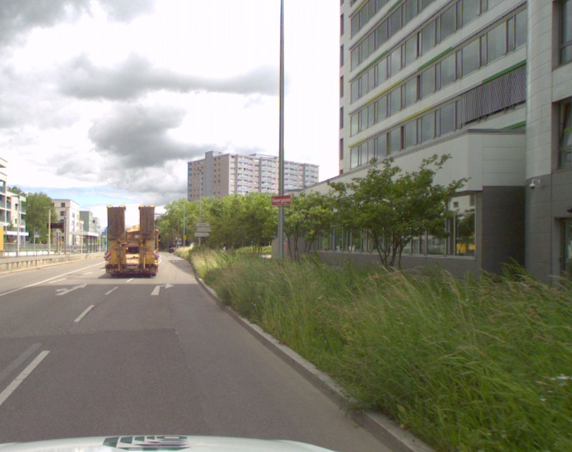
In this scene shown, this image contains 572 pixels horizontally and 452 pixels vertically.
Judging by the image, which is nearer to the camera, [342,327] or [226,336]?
[342,327]

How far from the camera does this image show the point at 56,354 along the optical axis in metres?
6.54

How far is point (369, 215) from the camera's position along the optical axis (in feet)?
47.3

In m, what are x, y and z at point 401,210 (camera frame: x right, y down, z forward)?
(2.72, -0.37, 14.79)

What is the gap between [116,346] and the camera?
7.38 metres

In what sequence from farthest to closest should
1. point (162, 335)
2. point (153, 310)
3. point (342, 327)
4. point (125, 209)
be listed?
point (125, 209)
point (153, 310)
point (162, 335)
point (342, 327)

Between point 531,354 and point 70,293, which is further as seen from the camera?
point 70,293

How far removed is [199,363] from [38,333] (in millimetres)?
3511

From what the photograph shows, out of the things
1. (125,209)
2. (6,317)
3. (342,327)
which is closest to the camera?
(342,327)

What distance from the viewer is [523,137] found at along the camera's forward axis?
23.6m

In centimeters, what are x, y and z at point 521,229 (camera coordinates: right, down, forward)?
(856, 21, 2345)

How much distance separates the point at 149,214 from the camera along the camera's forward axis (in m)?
23.5

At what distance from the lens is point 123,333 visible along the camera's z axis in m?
8.70

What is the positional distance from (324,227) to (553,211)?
8.16 metres

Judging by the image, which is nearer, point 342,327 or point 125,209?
point 342,327

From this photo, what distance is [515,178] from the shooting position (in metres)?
23.5

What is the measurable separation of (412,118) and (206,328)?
125ft

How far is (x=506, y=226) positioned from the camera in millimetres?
23370

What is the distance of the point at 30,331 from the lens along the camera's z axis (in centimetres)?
836

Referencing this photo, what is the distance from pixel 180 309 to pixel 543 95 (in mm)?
14870

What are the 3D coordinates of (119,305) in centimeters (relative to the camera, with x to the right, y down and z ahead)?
(-427, 203, 1259)

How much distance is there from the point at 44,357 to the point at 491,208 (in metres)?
20.1

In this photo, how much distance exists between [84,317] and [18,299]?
4709mm
